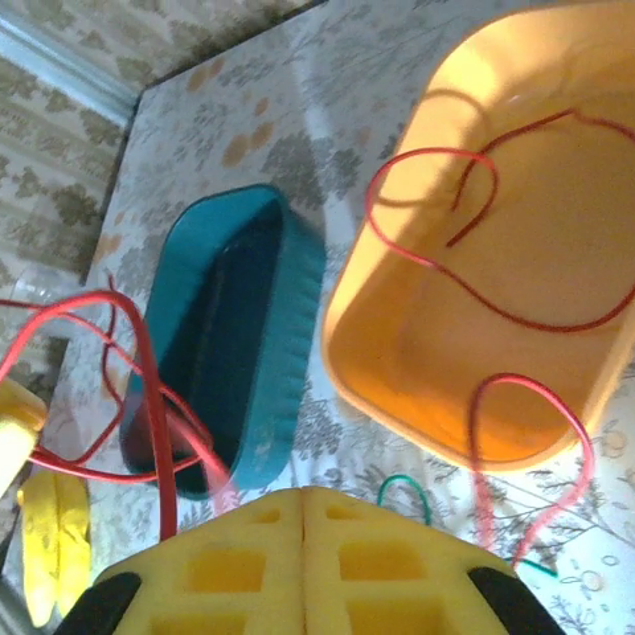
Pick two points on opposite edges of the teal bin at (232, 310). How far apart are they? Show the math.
Physical span ≈ 21.5 cm
Edges: (210, 430), (254, 185)
Apparent span = √((254 - 210)² + (430 - 185)²) = 249 px
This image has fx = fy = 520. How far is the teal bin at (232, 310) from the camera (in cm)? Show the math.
Distance = focal length × physical span / apparent span = 520 × 21.5 / 249 = 44.9 cm
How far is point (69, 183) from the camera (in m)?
0.789
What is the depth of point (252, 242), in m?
0.488
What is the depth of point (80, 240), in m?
0.804
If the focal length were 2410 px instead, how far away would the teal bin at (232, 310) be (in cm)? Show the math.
Distance = focal length × physical span / apparent span = 2410 × 21.5 / 249 = 208.1 cm
